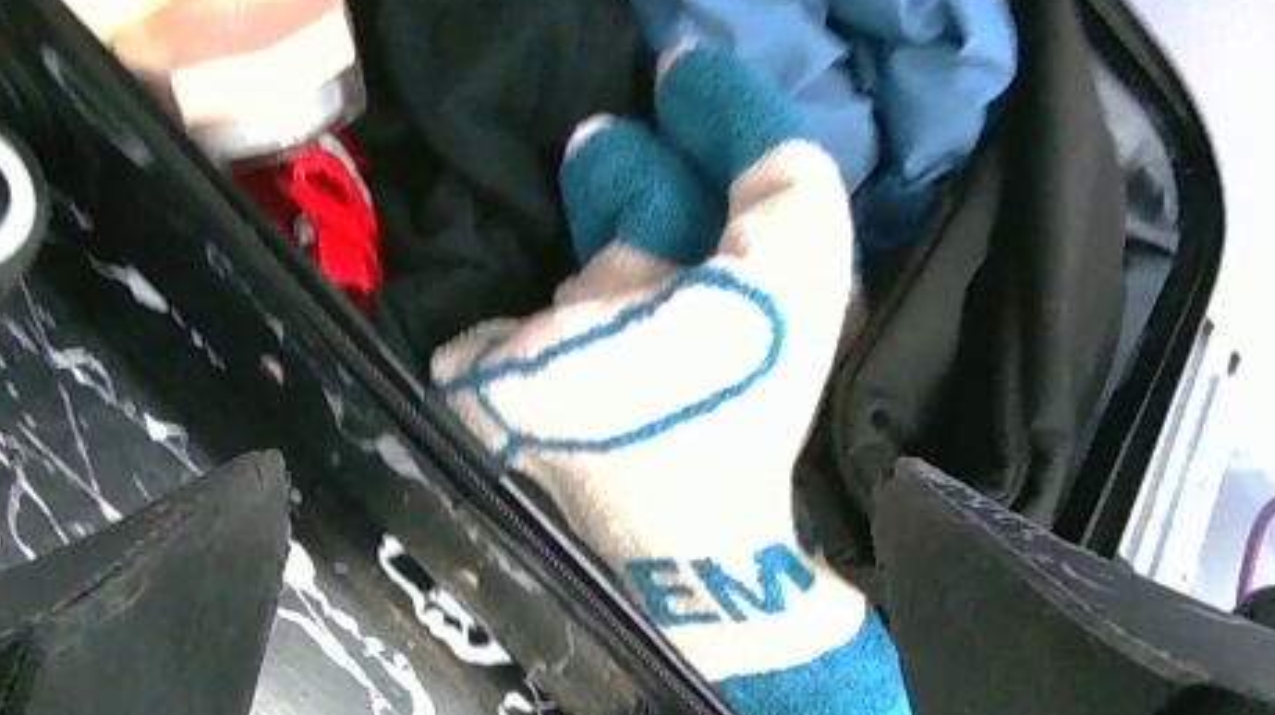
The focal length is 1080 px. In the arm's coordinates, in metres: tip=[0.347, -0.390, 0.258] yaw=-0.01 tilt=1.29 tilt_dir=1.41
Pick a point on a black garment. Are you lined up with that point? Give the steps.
Black garment: pixel (491, 15)
Going straight down, the gripper lands at: (210, 649)
Error right in the picture ≈ 0.025 m
Error up in the picture ≈ 0.161 m
Picture right, in the arm's axes = (cos(yaw), sin(yaw)) = (cos(-0.01), sin(-0.01)) = (1.000, -0.010)
Picture up, in the arm's axes = (-sin(yaw), cos(yaw)) = (0.010, 1.000)
Move = error right × picture right + error up × picture up = 0.025 × (1.000, -0.010) + 0.161 × (0.010, 1.000) = (0.027, 0.161) m
Goal = tip + move = (0.347, -0.390) + (0.027, 0.161) = (0.374, -0.229) m
Length of the move = √(0.027² + 0.161²) = 0.163 m
Lined up (within 0.02 m)? 0.163 ≥ 0.02, so no
